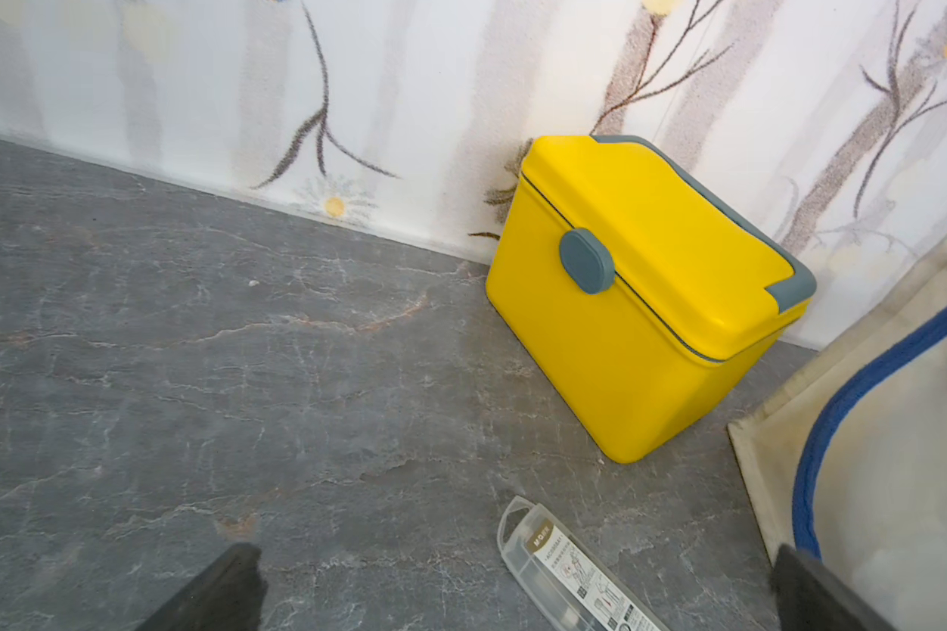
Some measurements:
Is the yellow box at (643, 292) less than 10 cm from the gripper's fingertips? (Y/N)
N

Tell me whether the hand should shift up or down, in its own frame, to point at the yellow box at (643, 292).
down

